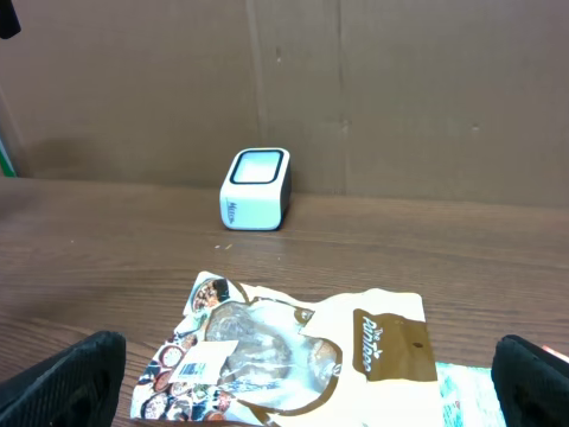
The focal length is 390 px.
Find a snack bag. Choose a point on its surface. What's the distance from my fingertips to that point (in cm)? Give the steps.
Where the fingertips would meet: pixel (310, 353), depth ~ 9.5 cm
Snack bag: pixel (270, 359), depth ~ 30.6 cm
Ahead = object depth - fingertip depth = 30.6 - 9.5 = 21.1 cm
Right of the fingertips ~ -3.2 cm
Down from the fingertips ~ 8.3 cm
Total distance = sqrt(ahead**2 + right**2 + down**2) = sqrt(21.1**2 + (-3.2)**2 + 8.3**2) = 22.9 cm
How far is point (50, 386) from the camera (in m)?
0.07
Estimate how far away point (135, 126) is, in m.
0.75
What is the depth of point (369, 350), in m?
0.30
